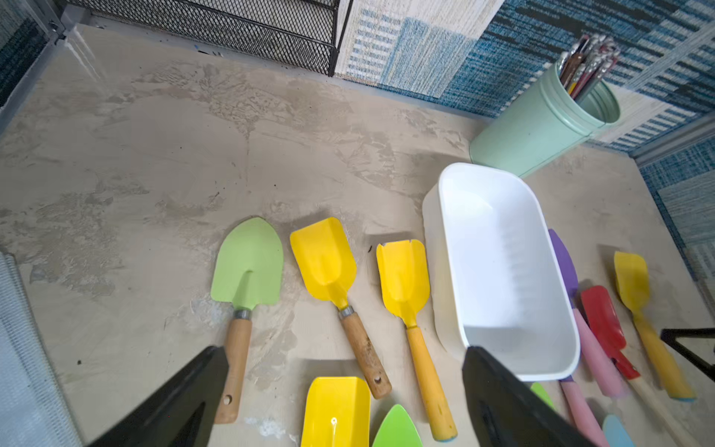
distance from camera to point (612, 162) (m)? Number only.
0.587
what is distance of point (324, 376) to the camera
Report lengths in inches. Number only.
10.6
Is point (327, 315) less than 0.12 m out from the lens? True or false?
False
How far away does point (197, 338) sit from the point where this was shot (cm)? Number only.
25.0
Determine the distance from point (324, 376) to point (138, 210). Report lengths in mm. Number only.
266
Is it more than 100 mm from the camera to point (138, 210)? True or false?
True
